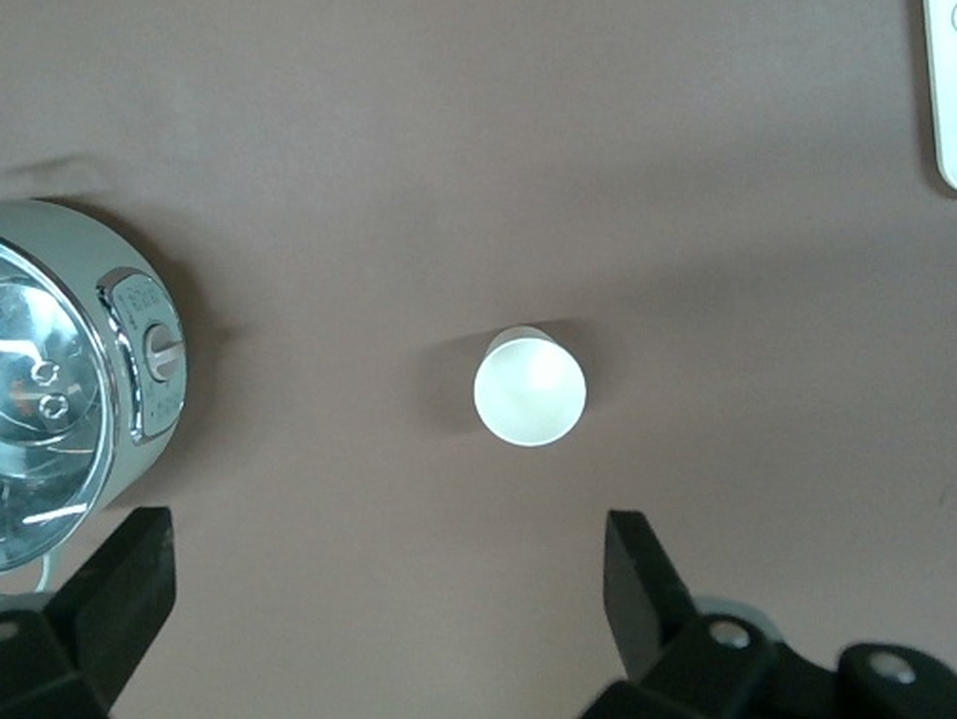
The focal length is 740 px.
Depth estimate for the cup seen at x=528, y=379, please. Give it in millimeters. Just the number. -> 504
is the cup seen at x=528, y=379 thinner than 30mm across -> nope
